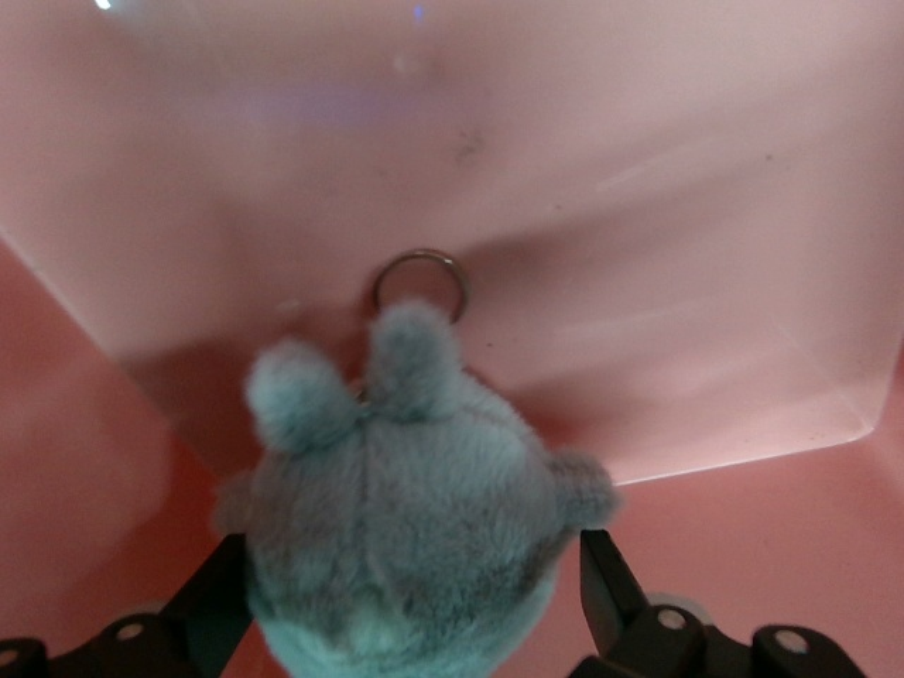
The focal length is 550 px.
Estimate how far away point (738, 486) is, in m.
0.183
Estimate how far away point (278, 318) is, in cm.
14.7
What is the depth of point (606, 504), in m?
0.141
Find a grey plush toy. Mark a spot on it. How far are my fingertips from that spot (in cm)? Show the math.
Where the fingertips would meet: at (419, 540), depth ≈ 16.4 cm
Grey plush toy: at (397, 537), depth ≈ 11.6 cm
Ahead = object depth − fingertip depth = 11.6 − 16.4 = -4.8 cm
Right of the fingertips ≈ -0.1 cm
Down from the fingertips ≈ -1.8 cm
Straight-line distance = √(ahead² + right² + down²) = √((-4.8)² + (-0.1)² + (-1.8)²) = 5.1 cm
